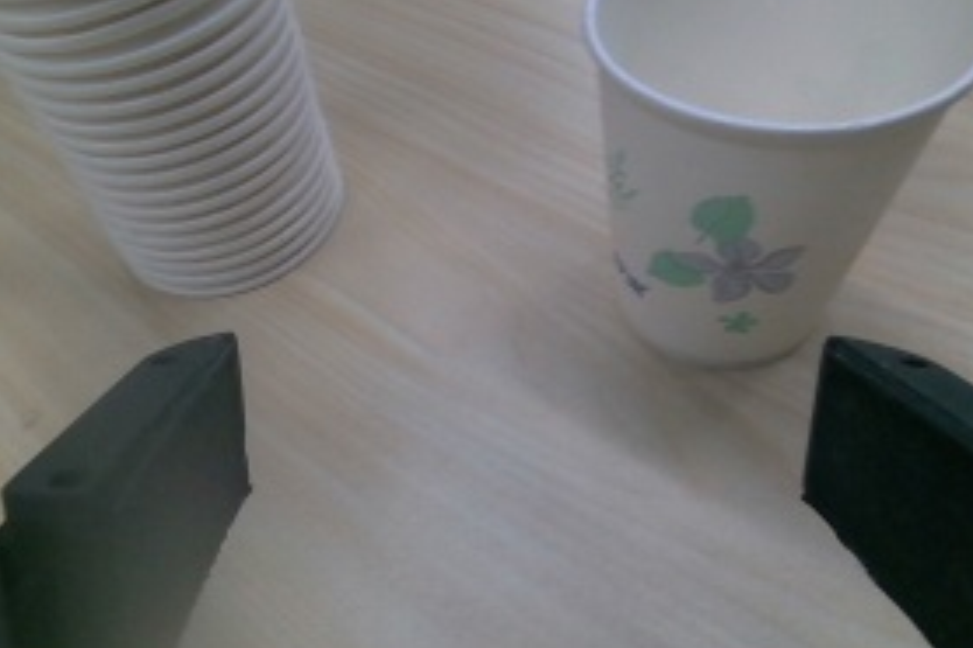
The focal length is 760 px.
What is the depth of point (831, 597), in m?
0.151
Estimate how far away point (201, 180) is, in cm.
19.1
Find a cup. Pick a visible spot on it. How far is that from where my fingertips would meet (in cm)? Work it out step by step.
Where the fingertips would meet: pixel (517, 373), depth ≈ 11.2 cm
Cup: pixel (796, 33), depth ≈ 17.2 cm
Forward = object depth - fingertip depth = 17.2 - 11.2 = 6.0 cm
Right of the fingertips ≈ 6.8 cm
Down from the fingertips ≈ -7.3 cm
Total distance = √(forward² + right² + down²) = √(6.0² + 6.8² + (-7.3)²) = 11.6 cm
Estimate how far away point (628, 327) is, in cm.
19.8
